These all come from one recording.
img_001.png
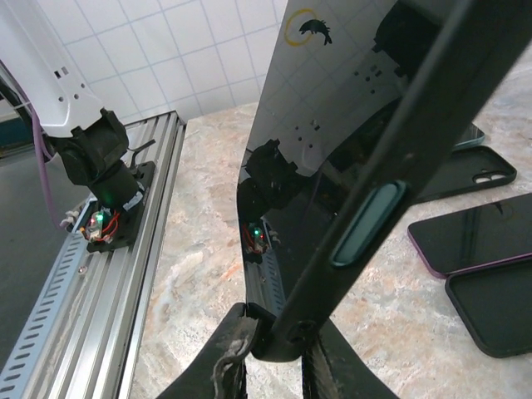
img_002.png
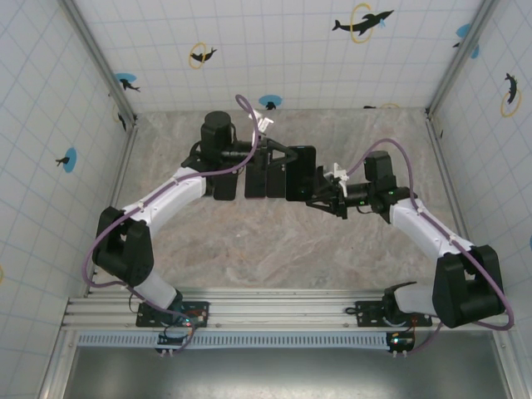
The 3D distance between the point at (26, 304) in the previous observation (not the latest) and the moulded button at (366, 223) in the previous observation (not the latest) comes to 0.500 m.
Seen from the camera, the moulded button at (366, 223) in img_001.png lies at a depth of 0.049 m.
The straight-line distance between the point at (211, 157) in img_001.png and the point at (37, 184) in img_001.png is 0.384 m.
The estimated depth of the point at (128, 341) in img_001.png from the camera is 0.333 m.
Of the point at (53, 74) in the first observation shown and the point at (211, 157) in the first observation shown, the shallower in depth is the point at (53, 74) in the first observation shown.
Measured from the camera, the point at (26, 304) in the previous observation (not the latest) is 0.409 m away.
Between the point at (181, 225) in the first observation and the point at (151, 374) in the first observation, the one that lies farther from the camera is the point at (181, 225) in the first observation.
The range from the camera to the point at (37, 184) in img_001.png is 0.654 m.
